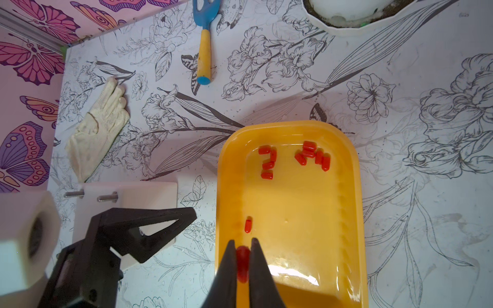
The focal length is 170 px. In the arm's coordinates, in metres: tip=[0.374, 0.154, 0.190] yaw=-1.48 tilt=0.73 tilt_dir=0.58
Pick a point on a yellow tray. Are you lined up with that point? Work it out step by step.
Yellow tray: at (303, 208)
Spot straight below the gripper: (289, 207)
Offset right in the image ≈ 0.020 m
Offset up in the image ≈ 0.000 m
Image right, in the arm's axes = (cos(yaw), sin(yaw)) = (cos(-1.48), sin(-1.48)) = (0.091, -0.996)
Image up, in the arm's axes = (-sin(yaw), cos(yaw)) = (0.996, 0.091)
Move = offset right × image right + offset up × image up = 0.020 × (0.091, -0.996) + 0.000 × (0.996, 0.091) = (0.002, -0.020) m
New position = tip + move = (0.374, 0.154) + (0.002, -0.020) = (0.376, 0.134) m
Distance to move = √(0.002² + (-0.020)²) = 0.02010 m
Lined up (within 0.02 m)? 0.02010 ≥ 0.02, so no
